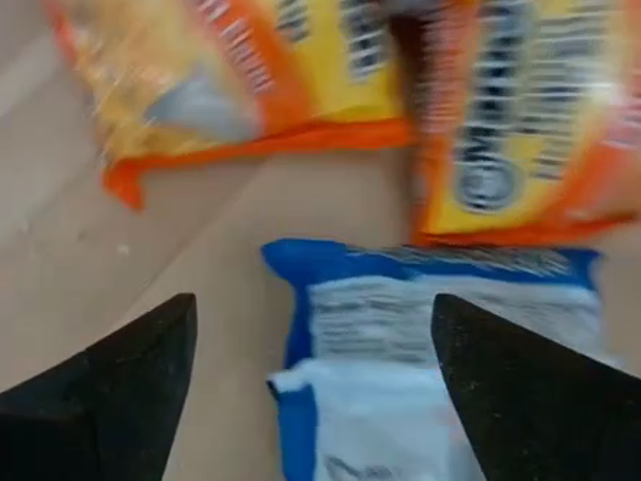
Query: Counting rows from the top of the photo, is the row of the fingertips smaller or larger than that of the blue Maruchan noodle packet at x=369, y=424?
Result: smaller
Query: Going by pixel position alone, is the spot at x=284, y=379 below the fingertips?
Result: yes
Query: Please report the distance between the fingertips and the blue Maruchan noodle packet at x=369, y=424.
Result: around 90 mm
